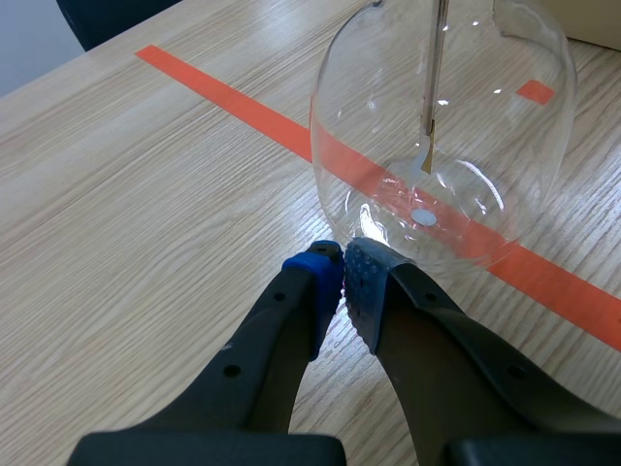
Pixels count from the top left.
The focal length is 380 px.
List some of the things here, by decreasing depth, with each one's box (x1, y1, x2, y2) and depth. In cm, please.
- clear plastic cup: [310, 0, 575, 276]; 21.7 cm
- red tape strip: [136, 46, 621, 350]; 14.4 cm

